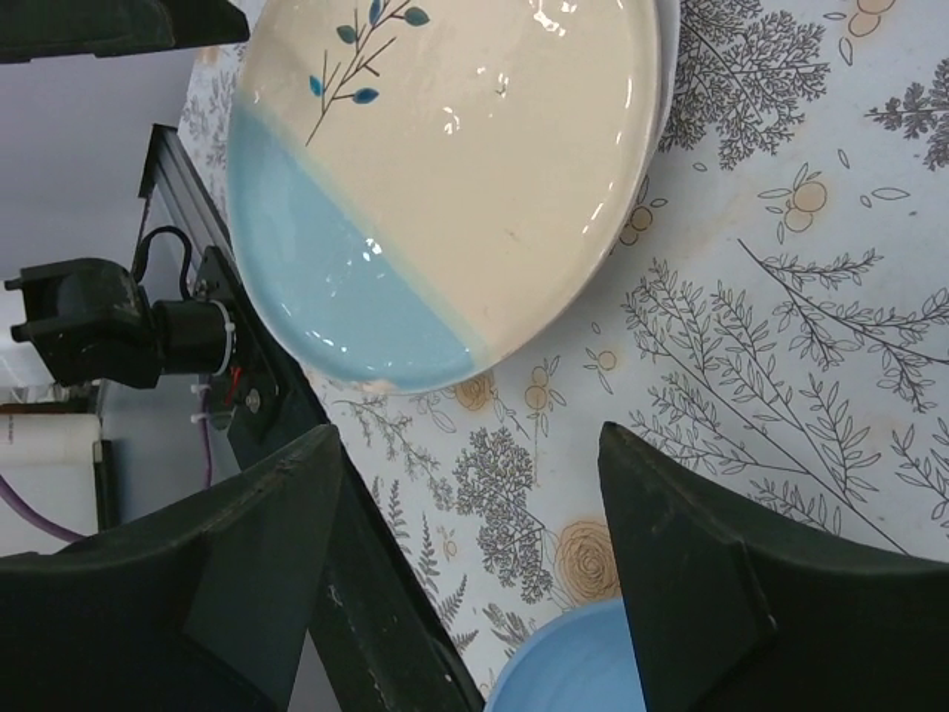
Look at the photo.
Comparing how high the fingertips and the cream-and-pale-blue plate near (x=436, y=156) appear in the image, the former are lower.
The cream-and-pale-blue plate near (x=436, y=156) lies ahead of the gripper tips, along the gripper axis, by 0.12 meters.
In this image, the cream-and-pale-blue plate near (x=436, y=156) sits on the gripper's left.
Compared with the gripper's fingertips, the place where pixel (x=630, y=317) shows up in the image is higher.
